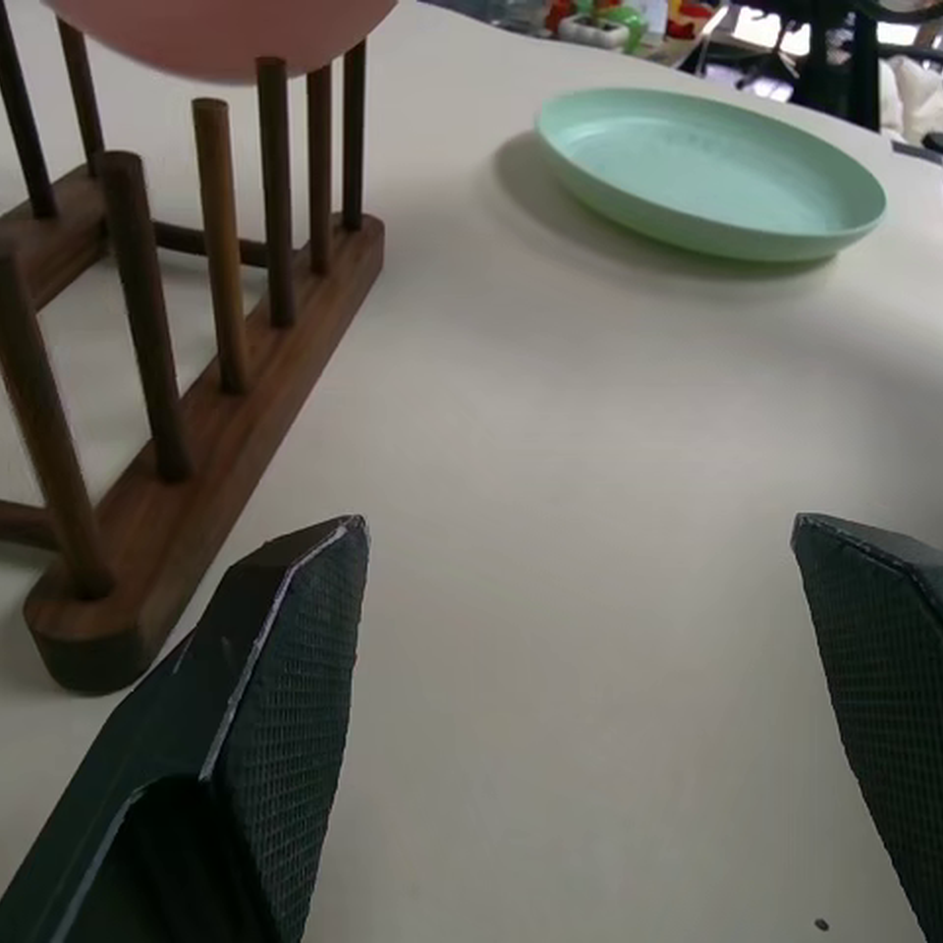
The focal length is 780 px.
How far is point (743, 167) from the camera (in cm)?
48.3
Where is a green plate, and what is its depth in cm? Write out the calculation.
Position in the image: (704, 175)
Edge pixels: (540, 128), (874, 224)
Span in pixels = √((874 − 540)² + (224 − 128)²) = 348 px
True span ≈ 19.3 cm
Distance = focal length × true span / span in pixels = 780 × 19.3 / 348 = 43.3 cm
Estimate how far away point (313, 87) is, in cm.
24.8
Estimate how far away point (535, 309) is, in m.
0.32
